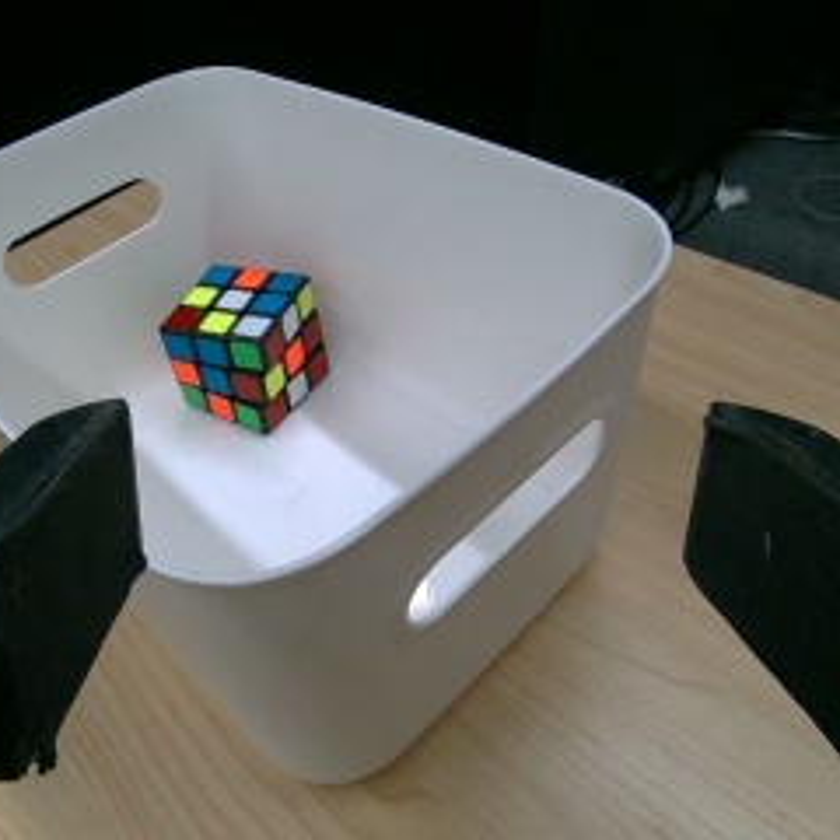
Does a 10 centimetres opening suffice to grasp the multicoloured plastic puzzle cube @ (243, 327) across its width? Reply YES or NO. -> YES
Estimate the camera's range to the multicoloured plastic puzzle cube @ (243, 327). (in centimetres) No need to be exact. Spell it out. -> thirty-five centimetres
